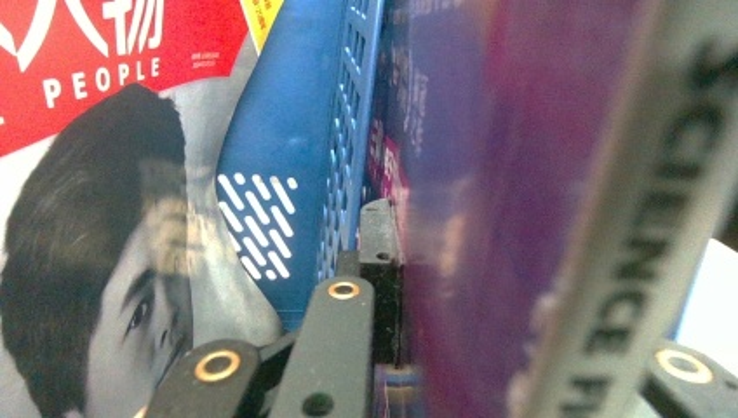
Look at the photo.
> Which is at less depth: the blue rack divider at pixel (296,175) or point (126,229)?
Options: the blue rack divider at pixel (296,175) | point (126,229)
point (126,229)
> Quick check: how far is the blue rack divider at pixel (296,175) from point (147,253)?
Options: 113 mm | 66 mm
113 mm
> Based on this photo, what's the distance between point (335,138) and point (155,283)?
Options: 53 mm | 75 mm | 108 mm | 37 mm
108 mm
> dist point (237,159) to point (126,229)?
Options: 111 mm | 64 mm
111 mm
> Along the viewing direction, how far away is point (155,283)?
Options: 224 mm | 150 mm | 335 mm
150 mm
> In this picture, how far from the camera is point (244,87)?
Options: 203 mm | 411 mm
203 mm
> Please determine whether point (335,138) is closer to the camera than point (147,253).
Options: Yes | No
No
